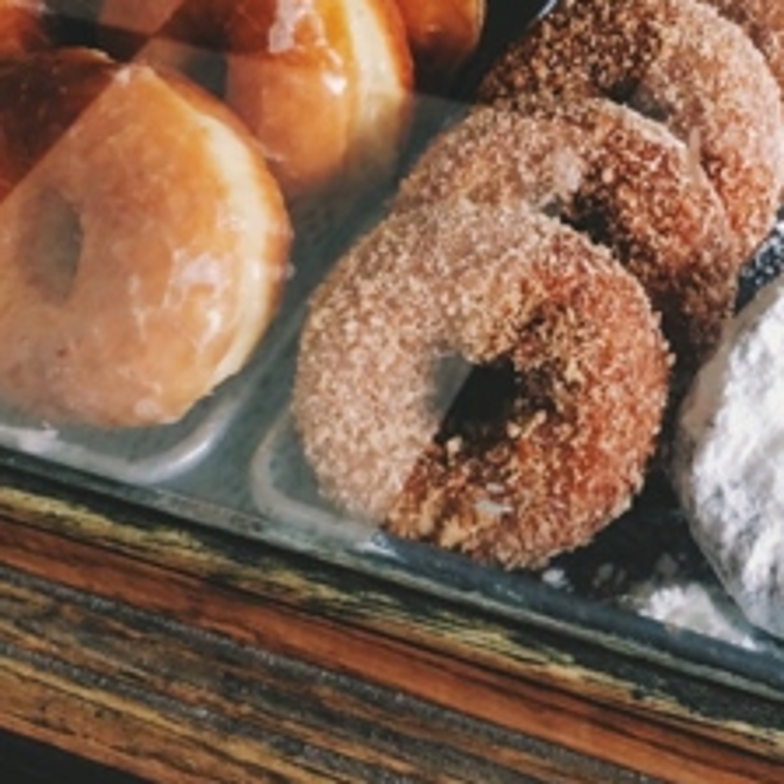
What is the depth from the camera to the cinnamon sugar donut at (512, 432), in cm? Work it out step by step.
Edge pixels: (293, 383), (670, 383)
True size across the line of sight ≈ 8.4 cm
Size in the image = 670 - 293 = 377 px
Focal length ≈ 1910 px
Distance from the camera = focal length × true size / size in the image = 1910 × 8.4 / 377 = 42.6 cm
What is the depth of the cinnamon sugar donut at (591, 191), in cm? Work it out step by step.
Edge pixels: (431, 141), (730, 311)
True size across the line of sight ≈ 8.2 cm
Size in the image = √((730 - 431)² + (311 - 141)²) = 344 px
Distance from the camera = focal length × true size / size in the image = 1910 × 8.2 / 344 = 45.5 cm
